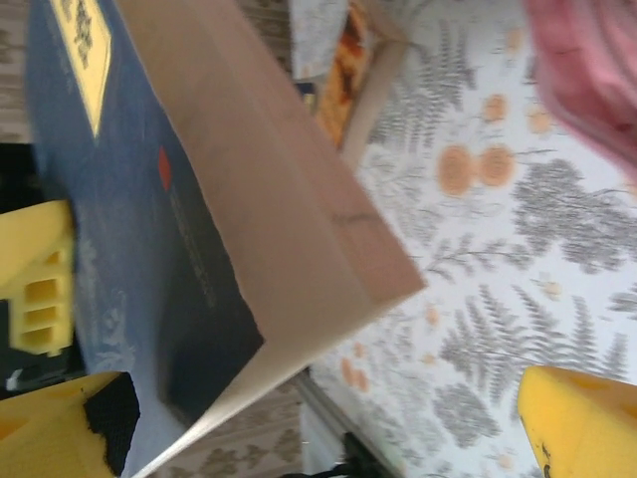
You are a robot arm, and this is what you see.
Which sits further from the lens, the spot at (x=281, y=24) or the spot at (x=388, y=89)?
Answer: spot at (x=281, y=24)
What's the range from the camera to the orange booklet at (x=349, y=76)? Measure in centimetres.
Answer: 40.1
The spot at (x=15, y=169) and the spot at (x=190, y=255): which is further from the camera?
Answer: spot at (x=15, y=169)
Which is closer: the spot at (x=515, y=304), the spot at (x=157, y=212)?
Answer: spot at (x=157, y=212)
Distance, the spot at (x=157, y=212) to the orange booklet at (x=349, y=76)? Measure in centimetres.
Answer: 35.9
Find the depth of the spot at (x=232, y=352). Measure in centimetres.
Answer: 7.0
